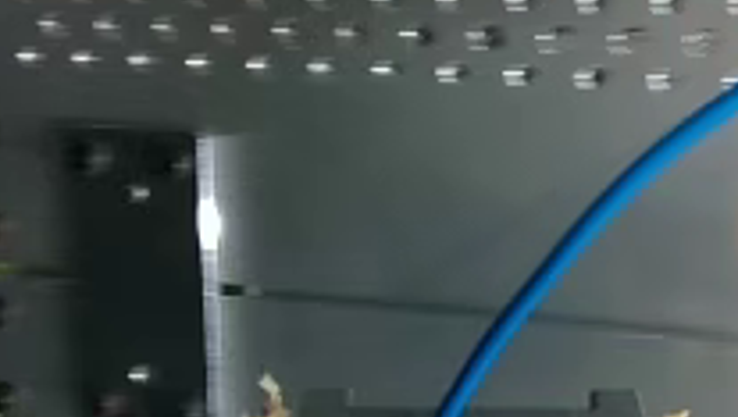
Prompt: What distance separates pixel (x=479, y=251) from the camera?
[a] 143.5 centimetres
[b] 306.6 centimetres
[c] 31.4 centimetres
[d] 67.2 centimetres
Response: c

Prompt: Measure the straight-line distance from pixel (x=254, y=279) to pixel (x=472, y=290).
[a] 7.1 centimetres
[b] 11.3 centimetres
Response: a

Prompt: Judging from the image, how far is pixel (x=704, y=179) from pixel (x=479, y=251)?
[a] 3.0 centimetres
[b] 6.7 centimetres
[c] 4.5 centimetres
[d] 2.0 centimetres
Response: b

Prompt: Taking 40 centimetres as the threshold, is pixel (x=497, y=390) beyond it from the camera?
[a] No
[b] Yes
Response: a

Prompt: Pixel (x=704, y=179) or pixel (x=272, y=190), farther from camera?
[a] pixel (x=272, y=190)
[b] pixel (x=704, y=179)
Response: a

Prompt: Estimate the distance between the camera and pixel (x=254, y=279).
[a] 275.3 centimetres
[b] 34.1 centimetres
[c] 137.3 centimetres
[d] 68.4 centimetres
Response: b

